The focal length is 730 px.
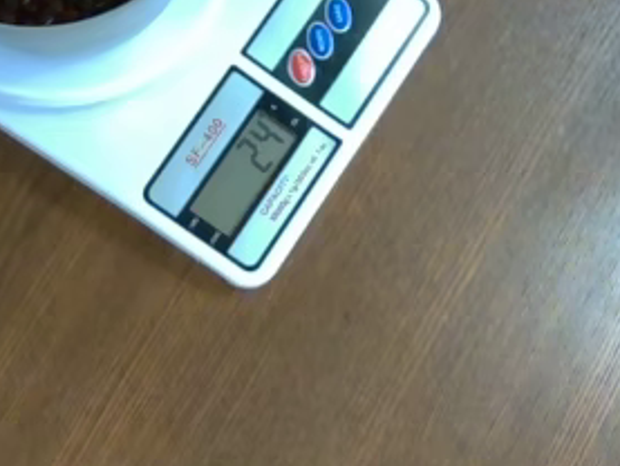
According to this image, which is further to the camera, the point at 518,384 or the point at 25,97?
the point at 518,384

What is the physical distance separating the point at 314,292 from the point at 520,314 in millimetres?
87

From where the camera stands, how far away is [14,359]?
28.5cm

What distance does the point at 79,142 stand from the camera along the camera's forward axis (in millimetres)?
286

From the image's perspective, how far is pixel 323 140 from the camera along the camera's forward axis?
309mm

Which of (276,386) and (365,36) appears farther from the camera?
(365,36)

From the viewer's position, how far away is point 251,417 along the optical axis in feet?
0.965

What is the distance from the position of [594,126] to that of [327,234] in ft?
0.423

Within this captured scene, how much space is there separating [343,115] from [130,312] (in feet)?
0.397

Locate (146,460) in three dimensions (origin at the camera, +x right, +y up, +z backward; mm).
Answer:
(-67, -92, -284)

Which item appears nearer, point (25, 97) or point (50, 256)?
point (25, 97)

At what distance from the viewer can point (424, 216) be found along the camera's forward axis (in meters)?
0.325

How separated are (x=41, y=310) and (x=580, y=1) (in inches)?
10.96

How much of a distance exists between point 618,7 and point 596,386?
0.172m

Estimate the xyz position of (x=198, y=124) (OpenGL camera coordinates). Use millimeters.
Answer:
(-47, 44, -297)

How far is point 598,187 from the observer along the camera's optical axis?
1.115ft

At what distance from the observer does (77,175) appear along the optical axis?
0.286 metres

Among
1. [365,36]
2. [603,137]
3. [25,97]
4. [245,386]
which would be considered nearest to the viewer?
[25,97]

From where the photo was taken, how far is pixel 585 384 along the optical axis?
12.54 inches

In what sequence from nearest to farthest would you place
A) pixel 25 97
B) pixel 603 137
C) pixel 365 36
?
pixel 25 97 < pixel 365 36 < pixel 603 137

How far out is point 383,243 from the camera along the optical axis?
32.0cm

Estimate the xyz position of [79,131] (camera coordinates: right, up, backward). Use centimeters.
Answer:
(-9.3, 4.1, -28.7)

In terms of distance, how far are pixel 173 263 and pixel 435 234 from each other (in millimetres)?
113
